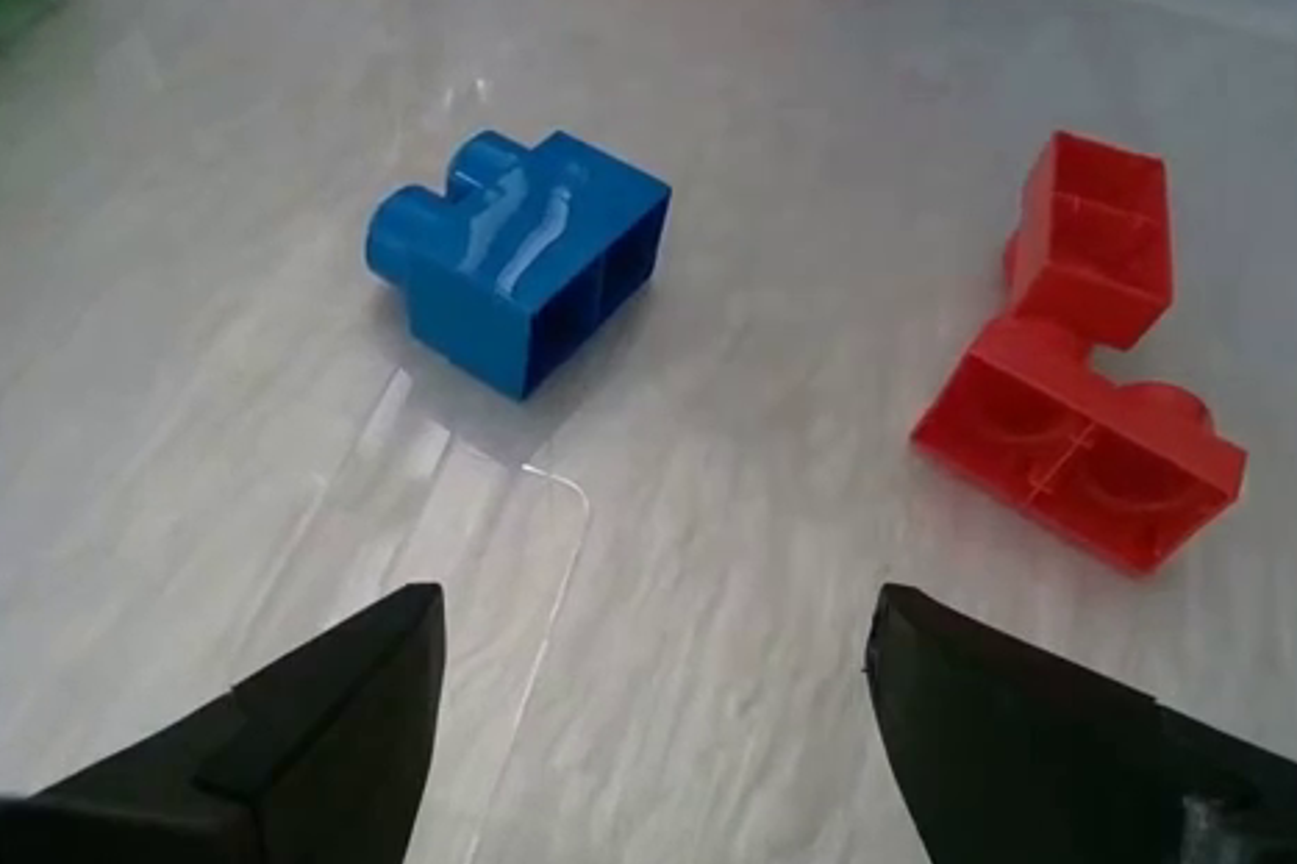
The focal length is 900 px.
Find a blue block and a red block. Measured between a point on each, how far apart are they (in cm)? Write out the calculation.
Blue block: pixel (517, 256), depth ≈ 21.0 cm
Red block: pixel (1084, 259), depth ≈ 23.1 cm
Difference in the image plane ≈ 14.6 cm
Depth difference = 23.1 - 21.0 = 2.1 cm
Straight-line distance = sqrt(difference in the image plane^2 + depth difference^2) = sqrt(14.6^2 + 2.1^2) = 14.8 cm
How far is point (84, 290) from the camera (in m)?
0.233
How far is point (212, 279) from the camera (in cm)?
23.9
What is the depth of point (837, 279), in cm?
26.2
